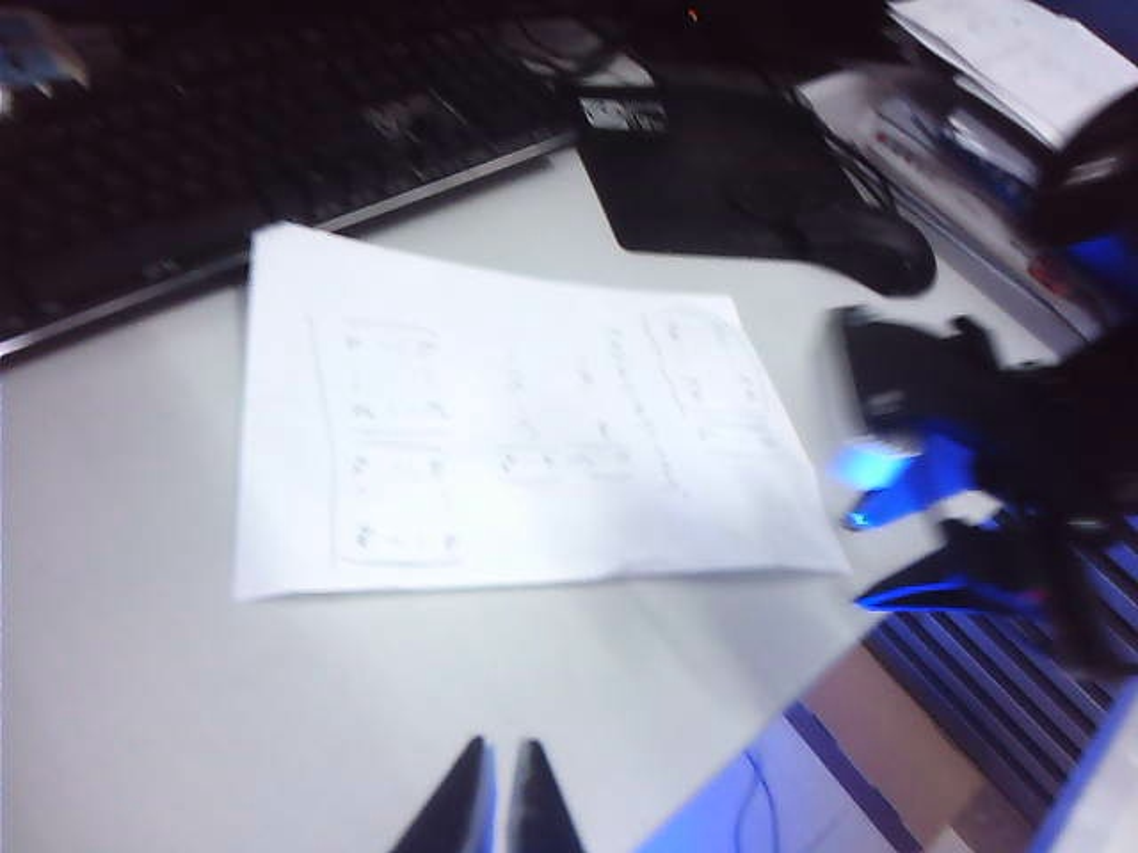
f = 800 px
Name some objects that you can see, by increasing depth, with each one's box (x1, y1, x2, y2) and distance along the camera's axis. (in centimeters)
- black keyboard: [0, 16, 571, 357], 39.6 cm
- white sheet of paper: [235, 226, 846, 599], 39.8 cm
- black computer mouse: [795, 203, 937, 297], 58.1 cm
- black mouse pad: [578, 87, 859, 259], 63.0 cm
- stack of papers: [891, 0, 1138, 149], 63.1 cm

